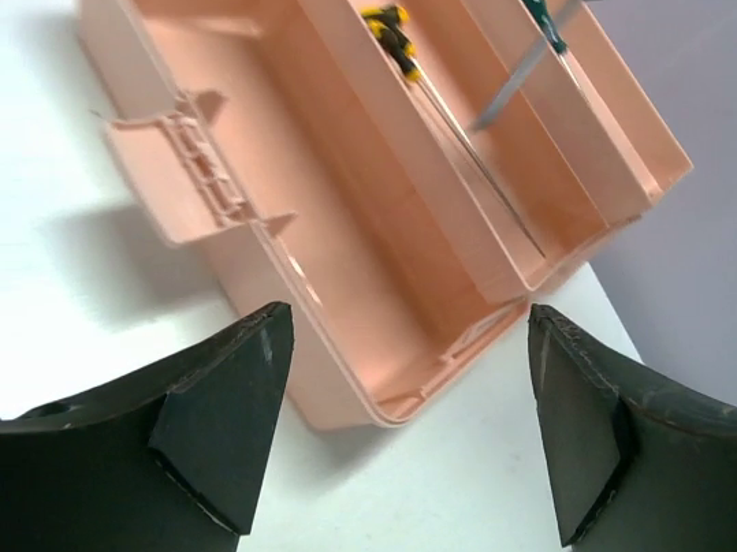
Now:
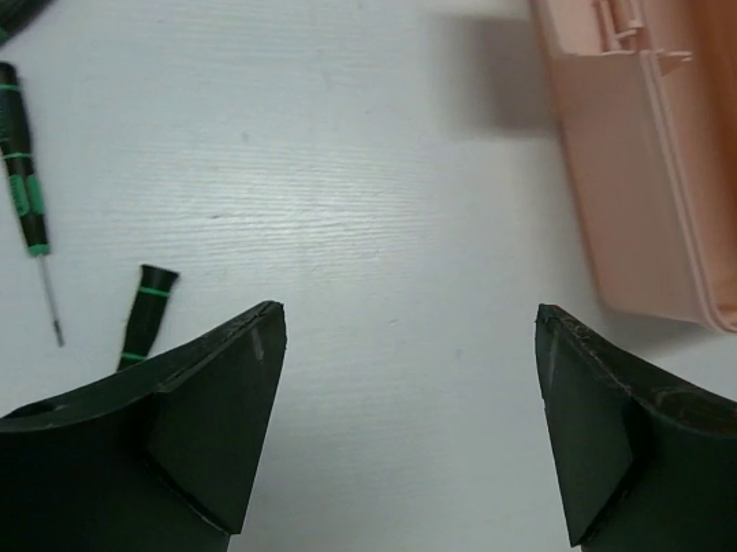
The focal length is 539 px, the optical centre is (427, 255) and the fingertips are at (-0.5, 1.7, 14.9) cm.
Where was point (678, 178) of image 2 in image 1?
[315, 315]
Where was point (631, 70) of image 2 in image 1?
[249, 236]
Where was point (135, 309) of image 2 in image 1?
out of view
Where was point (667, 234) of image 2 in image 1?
[326, 360]
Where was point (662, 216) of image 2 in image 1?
[316, 347]
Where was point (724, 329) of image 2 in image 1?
[393, 424]
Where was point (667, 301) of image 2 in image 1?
[351, 411]
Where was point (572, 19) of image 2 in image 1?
[178, 209]
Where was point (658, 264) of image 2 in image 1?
[331, 385]
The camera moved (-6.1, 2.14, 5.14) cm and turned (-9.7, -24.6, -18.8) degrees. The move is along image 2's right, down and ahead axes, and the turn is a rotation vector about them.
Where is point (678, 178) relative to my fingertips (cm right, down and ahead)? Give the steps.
Same point in image 1: (315, 315)
Lens distortion: small
With the camera's turn undone = (315, 315) rotated by (9.7, 24.6, 18.8) degrees = (548, 223)
Parallax in x = 548 − 678 = -130 px
Pixels from centre = 548 − 427 = 121 px
Depth = (focal length × move right − pixels from centre × move ahead) ÷ parallax = (539 × (-6.1) − 121 × 5.14) ÷ (-130) = (-3287.9 − 621.94) ÷ (-130) = -3909.84 ÷ (-130) = 30.1 cm
Right of the camera ≈ 14.2 cm
Down from the camera ≈ -4.3 cm
From the fingertips = (right, down, depth) − fingertips = (14.2, -4.3, 30.1) − (-0.5, 1.7, 14.9) = (14.7, -6.0, 15.2) cm
Between the fingers? no
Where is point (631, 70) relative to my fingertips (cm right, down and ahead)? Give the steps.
Same point in image 1: (249, 236)
Lens distortion: small
With the camera's turn undone = (249, 236) rotated by (9.7, 24.6, 18.8) degrees = (512, 128)
Parallax in x = 512 − 631 = -119 px
Pixels from centre = 512 − 427 = 85 px
Depth = (focal length × move right − pixels from centre × move ahead) ÷ parallax = (539 × (-6.1) − 85 × 5.14) ÷ (-119) = (-3287.9 − 436.9) ÷ (-119) = -3724.8 ÷ (-119) = 31.3 cm
Right of the camera ≈ 12.0 cm
Down from the camera ≈ -10.8 cm
From the fingertips = (right, down, depth) − fingertips = (12.0, -10.8, 31.3) − (-0.5, 1.7, 14.9) = (12.5, -12.5, 16.4) cm
Between the fingers? no
